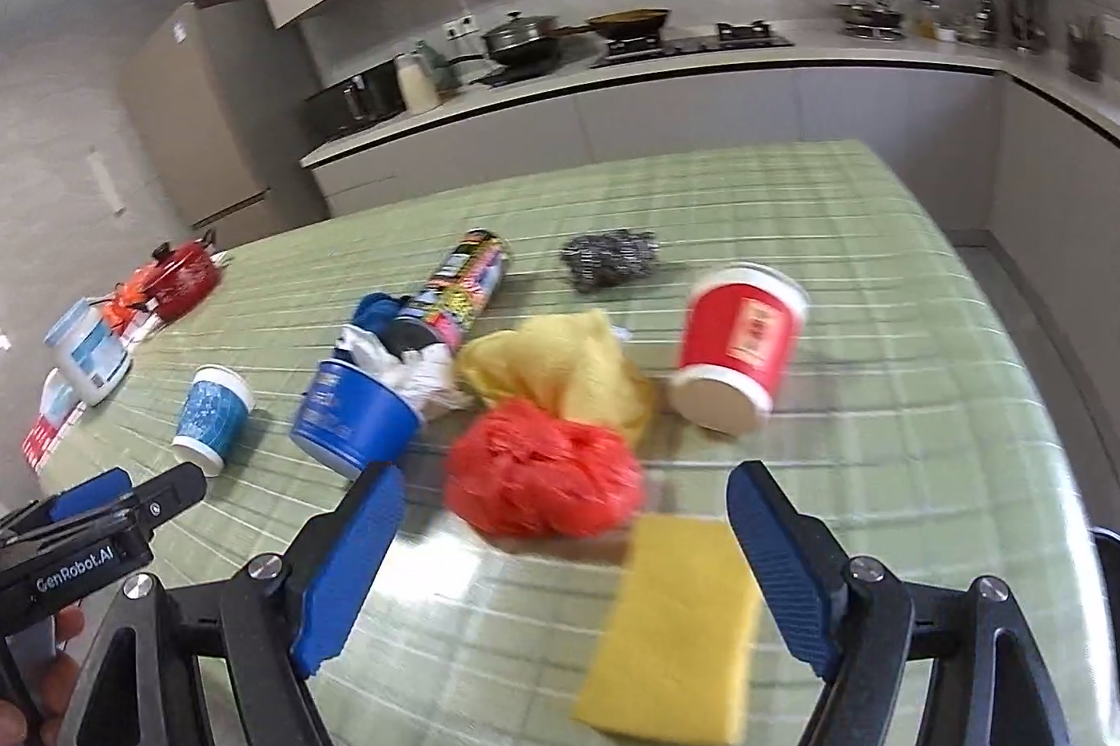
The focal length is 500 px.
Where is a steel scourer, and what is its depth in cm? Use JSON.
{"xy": [609, 256], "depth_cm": 39.0}
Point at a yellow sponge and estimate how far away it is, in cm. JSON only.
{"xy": [670, 631], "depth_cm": 17.6}
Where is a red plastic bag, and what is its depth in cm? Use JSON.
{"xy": [543, 470], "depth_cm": 23.2}
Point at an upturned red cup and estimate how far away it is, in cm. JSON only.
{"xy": [742, 343], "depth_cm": 24.7}
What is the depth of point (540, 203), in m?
0.585
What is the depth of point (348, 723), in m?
0.166
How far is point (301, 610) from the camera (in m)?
0.064
